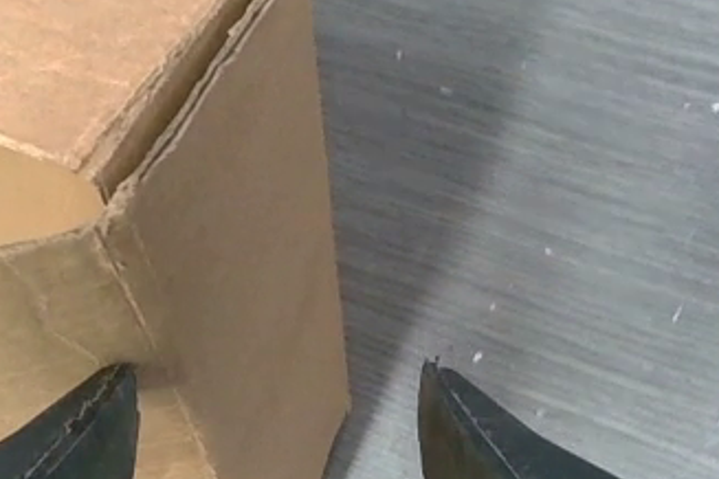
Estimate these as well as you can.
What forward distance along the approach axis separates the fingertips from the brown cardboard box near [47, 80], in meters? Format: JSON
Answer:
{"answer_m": 0.019}
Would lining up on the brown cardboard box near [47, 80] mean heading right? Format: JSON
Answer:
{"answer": false}
